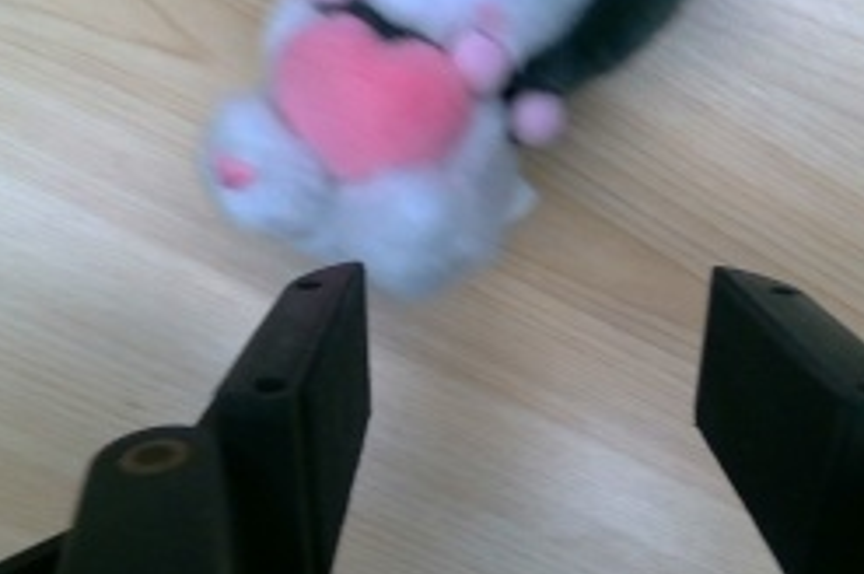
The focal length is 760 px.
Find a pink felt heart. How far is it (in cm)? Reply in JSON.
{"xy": [369, 96], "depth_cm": 11.7}
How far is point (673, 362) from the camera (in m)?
0.178
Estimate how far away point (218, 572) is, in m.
0.056
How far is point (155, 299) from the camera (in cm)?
17.3
